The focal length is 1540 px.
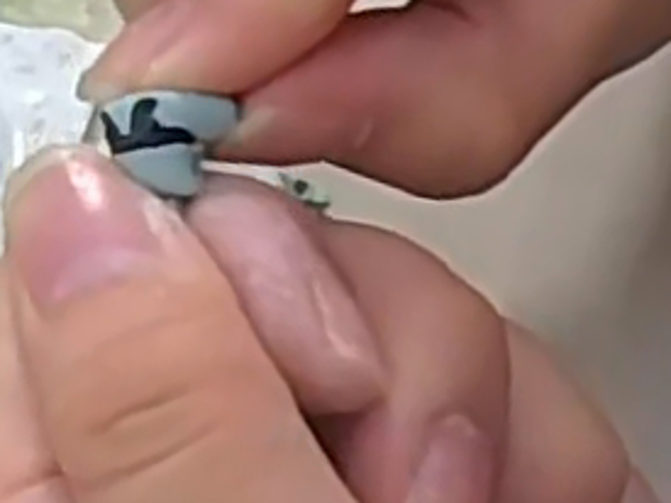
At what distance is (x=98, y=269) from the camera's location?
0.14 m

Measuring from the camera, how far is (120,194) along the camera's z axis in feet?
0.46

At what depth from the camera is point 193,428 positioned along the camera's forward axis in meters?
0.12

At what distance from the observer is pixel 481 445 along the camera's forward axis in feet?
0.46

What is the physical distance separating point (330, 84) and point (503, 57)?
0.063 feet

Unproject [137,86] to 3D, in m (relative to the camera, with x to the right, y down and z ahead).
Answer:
(-0.018, -0.015, 0.142)

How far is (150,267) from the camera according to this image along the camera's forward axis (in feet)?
0.44

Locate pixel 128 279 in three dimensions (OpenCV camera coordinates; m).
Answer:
(-0.018, 0.002, 0.134)

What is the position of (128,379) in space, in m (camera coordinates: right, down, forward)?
(-0.017, 0.011, 0.127)

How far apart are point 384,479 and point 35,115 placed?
0.422 ft

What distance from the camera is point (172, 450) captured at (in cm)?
12.4

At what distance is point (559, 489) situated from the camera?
0.15m

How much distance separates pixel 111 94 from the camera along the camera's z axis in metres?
0.14

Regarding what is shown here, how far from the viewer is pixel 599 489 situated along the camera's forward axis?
0.15 m
